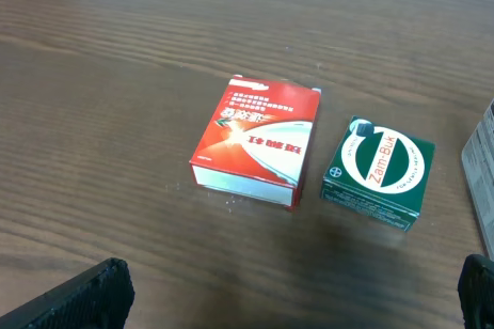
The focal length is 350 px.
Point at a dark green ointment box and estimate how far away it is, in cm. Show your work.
Pixel: (378, 169)
Edge pixels: (335, 154), (425, 189)
Size in pixels = √((425 - 335)² + (189 - 154)²) = 97 px
Actual size ≈ 6.1 cm
Depth = focal length × actual size / size in pixels = 350 × 6.1 / 97 = 22.0 cm
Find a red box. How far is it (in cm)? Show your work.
Pixel: (250, 153)
Edge pixels: (208, 125), (307, 148)
Size in pixels = √((307 - 208)² + (148 - 125)²) = 102 px
Actual size ≈ 6.9 cm
Depth = focal length × actual size / size in pixels = 350 × 6.9 / 102 = 23.7 cm
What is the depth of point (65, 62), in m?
0.316
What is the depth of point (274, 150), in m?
0.229
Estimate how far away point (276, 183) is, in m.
0.215
